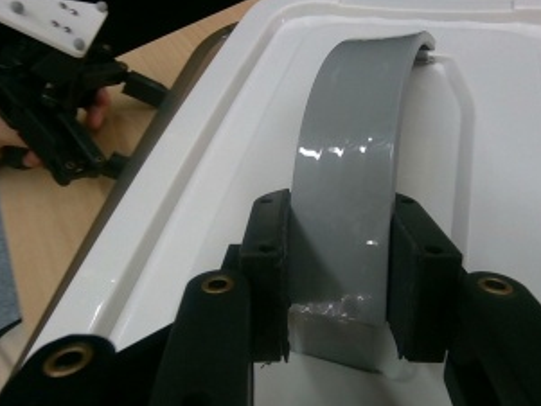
**What's the camera depth reading for the point at (x=4, y=157)?**
Along the camera's viewing axis, the point at (x=4, y=157) is 34.6 cm out.

**How much distance lies between the point at (x=63, y=158) and the point at (x=54, y=211), point to point?**
The direct distance between the point at (x=63, y=158) and the point at (x=54, y=211) works out to 7.7 cm.

**Tell me the distance from the viewpoint to the point at (x=79, y=223).**
The camera is separated from the point at (x=79, y=223) by 32.3 cm.

**Okay, the point at (x=63, y=158) versus the point at (x=114, y=63): which one's closer to the camera?**
Out of the point at (x=63, y=158) and the point at (x=114, y=63), closest to the camera is the point at (x=63, y=158).

**What's the depth of the point at (x=60, y=83) in this frame?**
The point at (x=60, y=83) lies at roughly 28.1 cm from the camera.

**depth of the point at (x=54, y=211)**
The point at (x=54, y=211) lies at roughly 33.5 cm from the camera.

**Tell me how far into the scene the point at (x=266, y=300) sits, measured from the camera.**
The point at (x=266, y=300) lies at roughly 7.4 cm from the camera.

